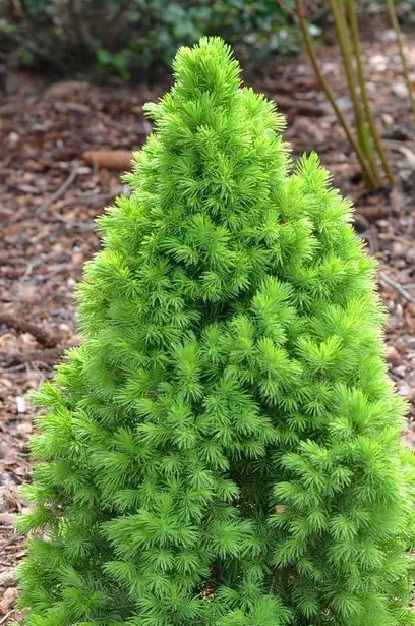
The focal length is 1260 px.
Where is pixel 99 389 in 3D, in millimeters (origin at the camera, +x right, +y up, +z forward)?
(-193, -136, 2239)

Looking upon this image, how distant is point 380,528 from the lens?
216 cm

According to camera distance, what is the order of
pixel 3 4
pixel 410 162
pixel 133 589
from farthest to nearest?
1. pixel 3 4
2. pixel 410 162
3. pixel 133 589

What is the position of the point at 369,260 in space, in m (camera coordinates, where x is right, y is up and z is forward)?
(0.30, 0.10, 2.31)

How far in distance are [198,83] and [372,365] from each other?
0.58 meters

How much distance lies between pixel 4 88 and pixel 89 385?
4.60 meters

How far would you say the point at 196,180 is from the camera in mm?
2187

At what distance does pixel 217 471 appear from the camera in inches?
85.6

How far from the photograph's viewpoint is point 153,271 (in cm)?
219

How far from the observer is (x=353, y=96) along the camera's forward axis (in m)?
4.82

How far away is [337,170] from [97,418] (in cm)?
330

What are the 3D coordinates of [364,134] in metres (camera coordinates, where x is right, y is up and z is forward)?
(0.61, 0.69, 4.92)

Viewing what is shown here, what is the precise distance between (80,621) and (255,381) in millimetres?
560

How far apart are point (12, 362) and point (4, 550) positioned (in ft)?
3.51

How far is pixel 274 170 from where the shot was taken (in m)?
2.23

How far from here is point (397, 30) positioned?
4.92m

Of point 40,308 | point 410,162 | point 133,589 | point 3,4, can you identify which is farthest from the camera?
point 3,4

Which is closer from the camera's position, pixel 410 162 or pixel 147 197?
pixel 147 197

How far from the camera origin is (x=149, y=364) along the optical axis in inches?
86.1

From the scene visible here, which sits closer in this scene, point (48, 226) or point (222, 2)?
point (48, 226)

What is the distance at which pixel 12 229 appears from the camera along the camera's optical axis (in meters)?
5.10

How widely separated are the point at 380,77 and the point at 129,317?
4.60 metres

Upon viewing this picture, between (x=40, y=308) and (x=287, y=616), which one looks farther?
(x=40, y=308)
